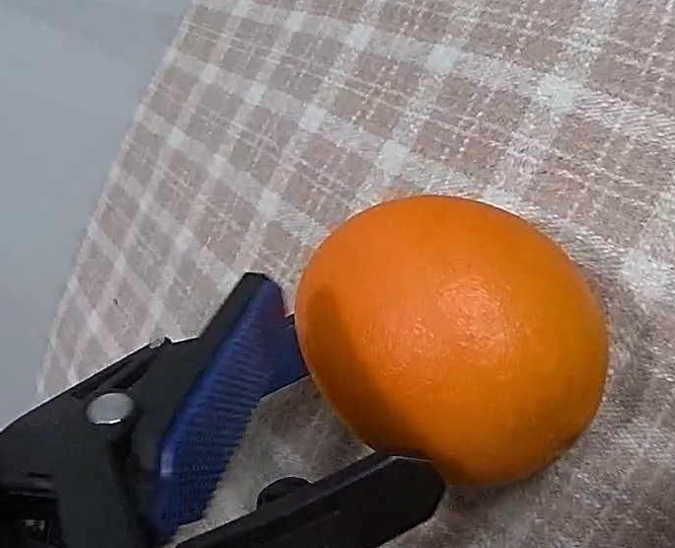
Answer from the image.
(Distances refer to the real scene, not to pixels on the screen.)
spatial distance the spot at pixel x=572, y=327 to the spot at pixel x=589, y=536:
0.067 m.
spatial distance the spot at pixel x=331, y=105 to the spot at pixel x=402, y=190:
0.056 m.
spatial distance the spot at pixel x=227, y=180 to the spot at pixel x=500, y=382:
0.187 m.
